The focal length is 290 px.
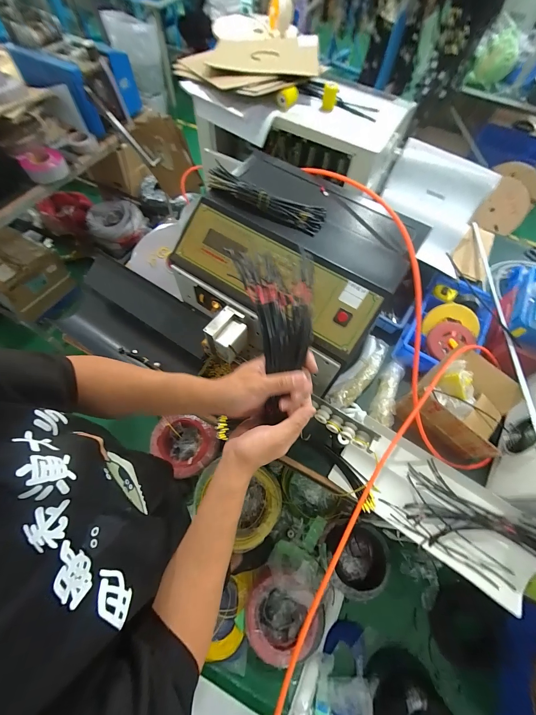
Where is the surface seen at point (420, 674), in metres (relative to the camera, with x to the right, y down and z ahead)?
(0.580, 1.204, 1.086)

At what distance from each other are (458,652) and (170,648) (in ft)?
4.628

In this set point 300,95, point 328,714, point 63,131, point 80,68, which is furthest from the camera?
point 63,131

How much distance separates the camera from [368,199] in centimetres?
63.4

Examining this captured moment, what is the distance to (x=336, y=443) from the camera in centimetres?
73.1

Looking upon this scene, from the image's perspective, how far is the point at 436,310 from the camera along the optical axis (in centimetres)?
87.4

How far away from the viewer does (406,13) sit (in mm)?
1818

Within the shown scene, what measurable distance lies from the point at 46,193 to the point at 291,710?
2.233 m

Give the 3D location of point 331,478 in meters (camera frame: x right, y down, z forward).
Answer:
(0.157, 0.298, 0.706)

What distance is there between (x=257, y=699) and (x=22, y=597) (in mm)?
1367

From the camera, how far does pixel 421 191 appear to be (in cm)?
107.3

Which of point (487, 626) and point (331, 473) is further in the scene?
point (487, 626)

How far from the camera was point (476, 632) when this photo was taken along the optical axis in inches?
43.28

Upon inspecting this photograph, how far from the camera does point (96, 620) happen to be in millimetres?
237

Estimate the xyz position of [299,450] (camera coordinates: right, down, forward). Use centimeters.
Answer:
(8.3, 24.4, 75.0)

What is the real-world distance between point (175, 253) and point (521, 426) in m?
0.941

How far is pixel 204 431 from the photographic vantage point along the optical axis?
139.6 centimetres

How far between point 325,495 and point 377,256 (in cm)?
115.6

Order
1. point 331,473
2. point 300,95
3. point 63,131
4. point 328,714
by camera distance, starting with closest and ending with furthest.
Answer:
1. point 331,473
2. point 300,95
3. point 328,714
4. point 63,131

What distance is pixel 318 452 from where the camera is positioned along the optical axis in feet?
2.426

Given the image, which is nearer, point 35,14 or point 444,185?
point 444,185

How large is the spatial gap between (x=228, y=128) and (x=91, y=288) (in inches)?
23.10

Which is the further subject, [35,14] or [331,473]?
[35,14]
